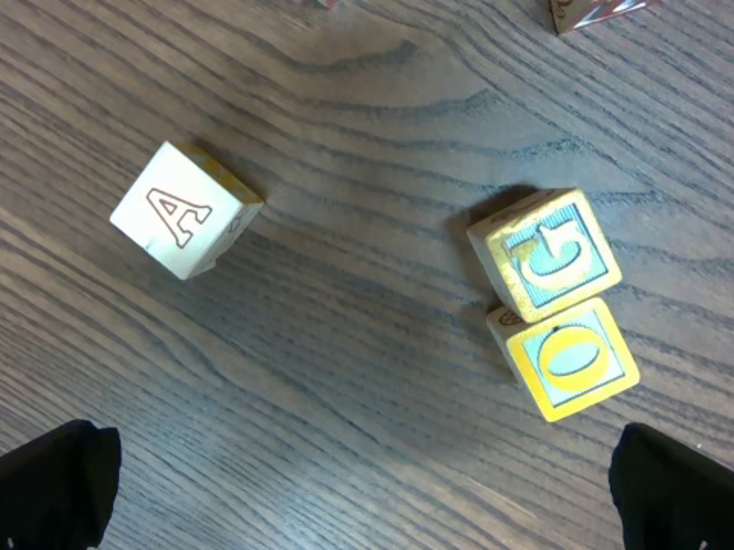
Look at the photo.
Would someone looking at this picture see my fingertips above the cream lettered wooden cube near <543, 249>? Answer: No.
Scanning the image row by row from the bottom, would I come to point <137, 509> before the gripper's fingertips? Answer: Yes.
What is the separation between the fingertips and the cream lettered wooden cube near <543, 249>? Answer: 8.3cm.
